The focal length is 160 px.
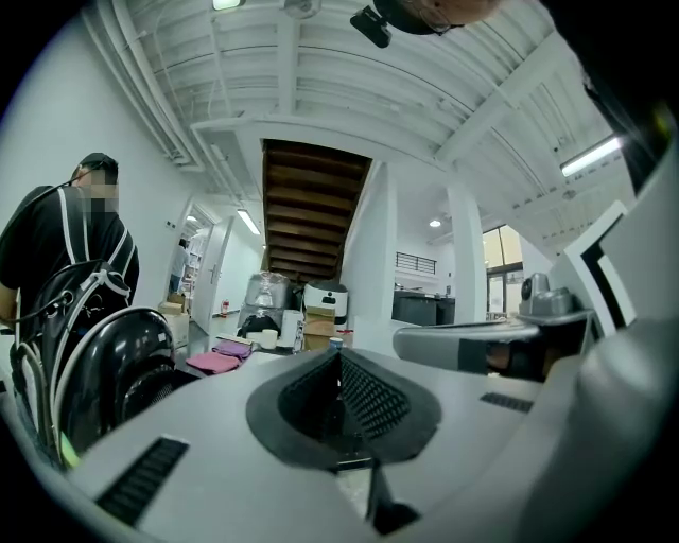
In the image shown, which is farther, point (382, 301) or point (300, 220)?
point (300, 220)

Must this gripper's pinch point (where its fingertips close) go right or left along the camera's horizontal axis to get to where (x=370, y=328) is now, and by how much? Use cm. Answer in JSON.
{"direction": "right", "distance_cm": 13.8}

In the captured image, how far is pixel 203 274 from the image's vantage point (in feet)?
8.069

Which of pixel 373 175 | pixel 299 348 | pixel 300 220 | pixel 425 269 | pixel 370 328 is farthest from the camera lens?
pixel 425 269

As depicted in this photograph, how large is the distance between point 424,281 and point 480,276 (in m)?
6.311

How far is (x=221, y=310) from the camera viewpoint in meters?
3.353

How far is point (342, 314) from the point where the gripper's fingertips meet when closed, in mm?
1835

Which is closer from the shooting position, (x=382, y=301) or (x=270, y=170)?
(x=382, y=301)

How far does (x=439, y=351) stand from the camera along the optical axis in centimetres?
8.4

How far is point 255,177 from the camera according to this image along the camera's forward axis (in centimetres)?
191.6

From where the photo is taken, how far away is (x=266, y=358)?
666 mm

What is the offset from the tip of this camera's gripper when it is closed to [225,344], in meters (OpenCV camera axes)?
(-0.571, 0.318, 0.552)

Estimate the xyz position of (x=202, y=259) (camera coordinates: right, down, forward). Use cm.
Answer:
(-270.3, -21.3, 261.9)

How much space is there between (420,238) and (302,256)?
623.8 cm

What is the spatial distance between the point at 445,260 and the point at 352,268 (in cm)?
680.1

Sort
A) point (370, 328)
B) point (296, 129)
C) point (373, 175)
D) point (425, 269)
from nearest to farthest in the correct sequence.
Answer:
point (370, 328) → point (296, 129) → point (373, 175) → point (425, 269)

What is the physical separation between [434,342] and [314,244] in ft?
8.631

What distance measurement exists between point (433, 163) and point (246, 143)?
2.051 metres

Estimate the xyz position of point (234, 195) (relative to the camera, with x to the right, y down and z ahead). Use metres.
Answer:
(-1.716, -1.238, 2.255)

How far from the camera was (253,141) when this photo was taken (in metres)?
1.321

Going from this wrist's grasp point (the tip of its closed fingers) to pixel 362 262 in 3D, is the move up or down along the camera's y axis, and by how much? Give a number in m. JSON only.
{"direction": "up", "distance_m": 0.146}

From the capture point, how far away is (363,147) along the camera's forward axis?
4.543ft

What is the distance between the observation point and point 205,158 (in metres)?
1.449

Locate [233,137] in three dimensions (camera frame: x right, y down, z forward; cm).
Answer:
(-128.2, -163.4, 141.8)

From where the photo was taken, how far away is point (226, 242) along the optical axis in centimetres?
239.6

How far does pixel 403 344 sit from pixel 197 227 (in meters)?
4.852

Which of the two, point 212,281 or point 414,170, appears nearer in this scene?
point 414,170
